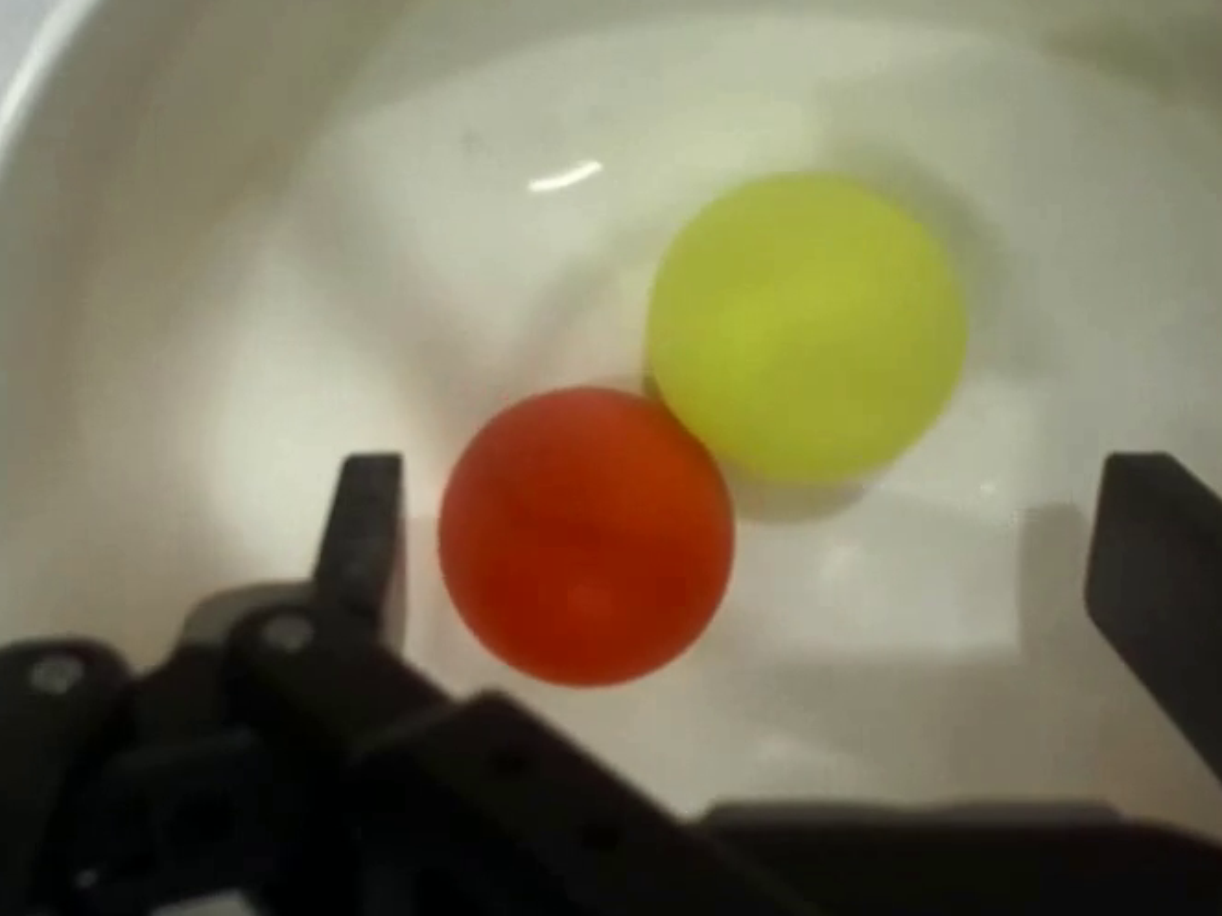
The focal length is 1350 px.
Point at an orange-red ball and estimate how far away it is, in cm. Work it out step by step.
Position in the image: (583, 537)
Opposite edges: (586, 387), (586, 686)
Span in pixels = 686 - 387 = 299 px
Actual span ≈ 3.9 cm
Distance from the camera = focal length × actual span / span in pixels = 1350 × 3.9 / 299 = 17.6 cm
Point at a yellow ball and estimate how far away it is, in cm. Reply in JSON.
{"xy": [810, 328], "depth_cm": 16.3}
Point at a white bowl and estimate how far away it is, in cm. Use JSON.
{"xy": [129, 13], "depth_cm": 13.4}
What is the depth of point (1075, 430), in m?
0.191
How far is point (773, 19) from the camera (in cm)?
17.7
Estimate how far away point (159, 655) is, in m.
0.178
